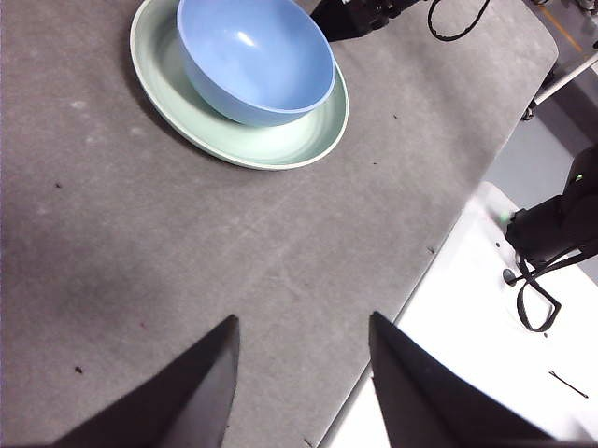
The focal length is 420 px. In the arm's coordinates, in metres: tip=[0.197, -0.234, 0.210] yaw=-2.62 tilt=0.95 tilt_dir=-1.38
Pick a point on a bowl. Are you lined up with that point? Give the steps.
Bowl: pixel (253, 56)
Where the gripper would land if it went straight down: (189, 405)
Error right in the image ≈ 0.017 m
Error up in the image ≈ 0.311 m
Image right, in the arm's axes = (cos(yaw), sin(yaw)) = (cos(-2.62), sin(-2.62)) = (-0.867, -0.498)
Image up, in the arm's axes = (-sin(yaw), cos(yaw)) = (0.498, -0.867)
Move = error right × image right + error up × image up = 0.017 × (-0.867, -0.498) + 0.311 × (0.498, -0.867) = (0.140, -0.278) m
Target = tip + move = (0.197, -0.234) + (0.140, -0.278) = (0.337, -0.512) m
Length of the move = √(0.140² + (-0.278)²) = 0.311 m
Lined up (within 0.02 m)? 0.311 ≥ 0.02, so no
